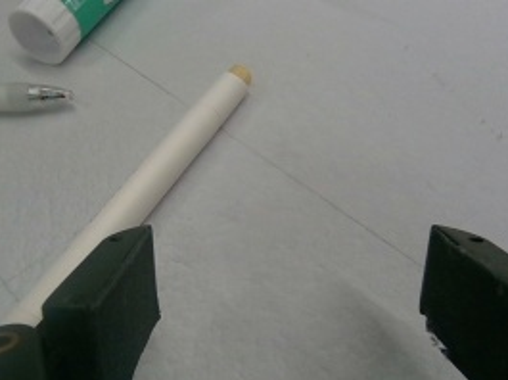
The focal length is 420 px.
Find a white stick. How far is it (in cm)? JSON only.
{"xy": [156, 173], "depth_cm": 13.8}
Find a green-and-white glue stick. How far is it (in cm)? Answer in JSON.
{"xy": [64, 22], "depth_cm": 17.4}
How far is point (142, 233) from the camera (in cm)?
9.0
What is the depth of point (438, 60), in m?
0.19
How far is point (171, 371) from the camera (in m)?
0.11
